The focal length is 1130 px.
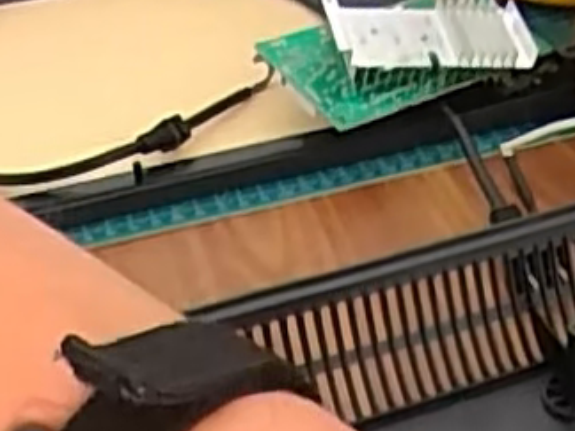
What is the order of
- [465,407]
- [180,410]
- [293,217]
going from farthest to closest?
[293,217]
[465,407]
[180,410]

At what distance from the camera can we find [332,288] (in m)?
0.382

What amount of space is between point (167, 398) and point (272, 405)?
2.6cm

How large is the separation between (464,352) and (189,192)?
169mm

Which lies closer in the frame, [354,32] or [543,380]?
[543,380]

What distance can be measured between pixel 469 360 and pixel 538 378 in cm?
2.6

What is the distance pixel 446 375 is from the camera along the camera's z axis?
15.83 inches

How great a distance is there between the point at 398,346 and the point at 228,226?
138 millimetres

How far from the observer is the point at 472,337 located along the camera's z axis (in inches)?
15.88

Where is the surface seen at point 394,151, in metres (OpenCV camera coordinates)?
(0.051, -0.030, 0.539)

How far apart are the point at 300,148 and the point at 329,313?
169 mm

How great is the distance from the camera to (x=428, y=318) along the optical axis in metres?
0.395

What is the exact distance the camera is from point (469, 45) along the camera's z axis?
53.7 cm

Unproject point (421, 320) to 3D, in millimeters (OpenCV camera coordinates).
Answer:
(47, 36, 394)

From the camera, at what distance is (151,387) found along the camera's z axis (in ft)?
0.664

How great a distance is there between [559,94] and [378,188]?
0.104 metres

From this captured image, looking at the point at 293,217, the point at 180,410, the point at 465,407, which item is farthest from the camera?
the point at 293,217

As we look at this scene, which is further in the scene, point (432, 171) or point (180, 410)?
point (432, 171)

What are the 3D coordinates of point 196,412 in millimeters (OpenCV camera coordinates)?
(-16, 36, 212)

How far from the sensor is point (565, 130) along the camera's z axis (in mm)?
512

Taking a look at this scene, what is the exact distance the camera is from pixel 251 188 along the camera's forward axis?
525 millimetres

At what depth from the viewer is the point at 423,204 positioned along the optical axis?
52.3 cm
